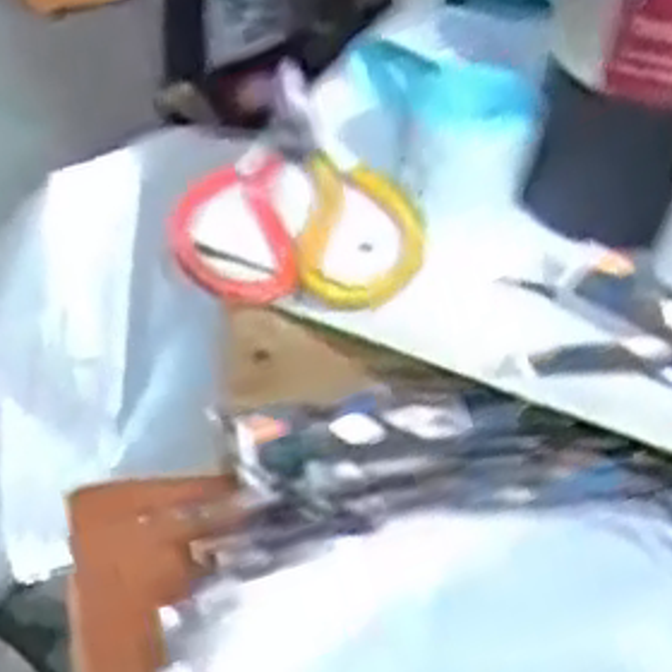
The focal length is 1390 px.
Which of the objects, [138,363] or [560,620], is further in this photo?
[138,363]

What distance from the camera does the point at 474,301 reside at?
593 millimetres

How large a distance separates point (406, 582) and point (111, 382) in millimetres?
500

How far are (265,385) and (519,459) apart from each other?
120mm

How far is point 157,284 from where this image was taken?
0.955 metres

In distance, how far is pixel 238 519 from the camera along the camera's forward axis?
23.51 inches

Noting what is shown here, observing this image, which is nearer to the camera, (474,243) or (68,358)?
(474,243)

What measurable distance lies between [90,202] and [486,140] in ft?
1.742

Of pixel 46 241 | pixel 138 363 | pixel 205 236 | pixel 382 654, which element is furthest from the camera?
pixel 46 241

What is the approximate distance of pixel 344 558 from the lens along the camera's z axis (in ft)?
1.704

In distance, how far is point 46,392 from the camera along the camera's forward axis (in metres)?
0.997

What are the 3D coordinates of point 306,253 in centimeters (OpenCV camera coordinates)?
(-1.2, -3.3, 57.6)

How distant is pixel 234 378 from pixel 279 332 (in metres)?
0.033

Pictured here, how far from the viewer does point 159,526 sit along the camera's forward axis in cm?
61.6

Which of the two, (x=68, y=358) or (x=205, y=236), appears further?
(x=68, y=358)

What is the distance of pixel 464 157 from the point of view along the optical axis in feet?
1.988

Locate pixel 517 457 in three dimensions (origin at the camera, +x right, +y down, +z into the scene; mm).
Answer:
(79, 53, 610)

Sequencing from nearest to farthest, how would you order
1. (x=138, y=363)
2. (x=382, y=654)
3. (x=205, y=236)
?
(x=382, y=654), (x=205, y=236), (x=138, y=363)

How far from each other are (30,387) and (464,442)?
47.6 centimetres

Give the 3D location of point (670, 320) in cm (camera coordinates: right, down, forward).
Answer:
(13.1, -0.6, 55.4)

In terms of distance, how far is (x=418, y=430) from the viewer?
2.024ft

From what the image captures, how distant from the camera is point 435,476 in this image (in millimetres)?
603

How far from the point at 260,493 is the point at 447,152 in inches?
6.57
